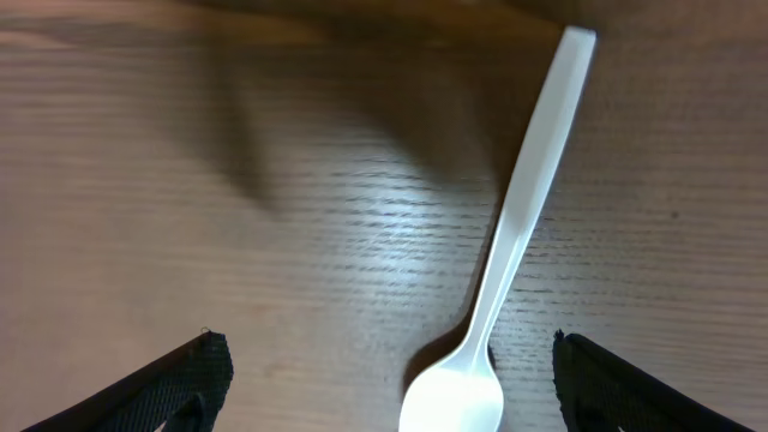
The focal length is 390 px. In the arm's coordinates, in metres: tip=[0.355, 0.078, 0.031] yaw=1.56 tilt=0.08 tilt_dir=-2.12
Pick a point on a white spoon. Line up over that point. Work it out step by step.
White spoon: pixel (454, 396)
Going straight down, the gripper lands at: (393, 266)
Offset right in the image ~ 0.024 m
Offset up in the image ~ -0.053 m
Image right, in the arm's axes = (cos(yaw), sin(yaw)) = (cos(1.56), sin(1.56)) = (0.011, 1.000)
Image up, in the arm's axes = (-sin(yaw), cos(yaw)) = (-1.000, 0.011)
Move = offset right * image right + offset up * image up = 0.024 * (0.011, 1.000) + (-0.053) * (-1.000, 0.011) = (0.053, 0.023) m
Goal = tip + move = (0.355, 0.078) + (0.053, 0.023) = (0.408, 0.101) m
Distance to move = sqrt(0.053**2 + 0.023**2) = 0.058 m
Already lined up (within 0.02 m)? 0.058 >= 0.02, so no
